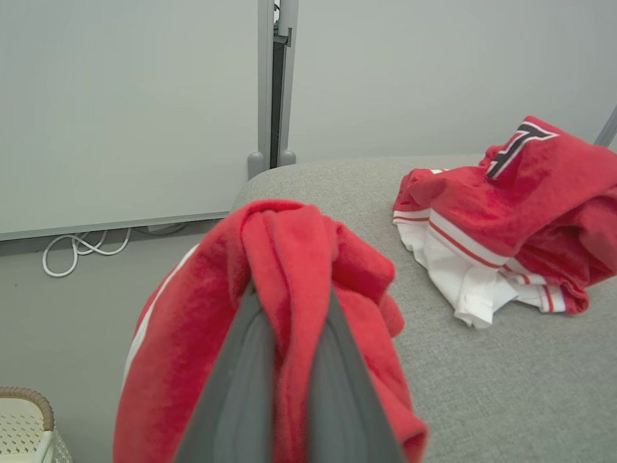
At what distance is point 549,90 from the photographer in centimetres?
87.6

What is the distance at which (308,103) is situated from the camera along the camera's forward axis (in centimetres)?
71.2

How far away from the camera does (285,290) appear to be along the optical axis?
0.07 meters

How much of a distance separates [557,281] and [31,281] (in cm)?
92.8

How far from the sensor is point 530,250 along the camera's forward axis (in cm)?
23.7

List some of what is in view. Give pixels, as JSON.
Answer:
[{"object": "cloth", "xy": [186, 335]}]

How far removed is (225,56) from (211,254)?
0.64m

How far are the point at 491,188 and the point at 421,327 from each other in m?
0.12

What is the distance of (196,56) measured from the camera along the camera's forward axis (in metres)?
0.59

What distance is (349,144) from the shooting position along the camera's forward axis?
80.9cm

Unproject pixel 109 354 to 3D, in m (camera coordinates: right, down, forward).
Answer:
(-0.371, 0.230, 0.560)

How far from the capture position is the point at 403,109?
788mm

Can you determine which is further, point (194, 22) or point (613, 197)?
point (194, 22)

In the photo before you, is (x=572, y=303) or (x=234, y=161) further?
(x=234, y=161)

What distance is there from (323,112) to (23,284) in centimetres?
79.1

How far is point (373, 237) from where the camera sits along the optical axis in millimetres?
311

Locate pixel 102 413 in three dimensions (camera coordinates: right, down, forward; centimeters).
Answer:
(-33.3, 29.4, 48.0)

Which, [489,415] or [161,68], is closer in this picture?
[489,415]
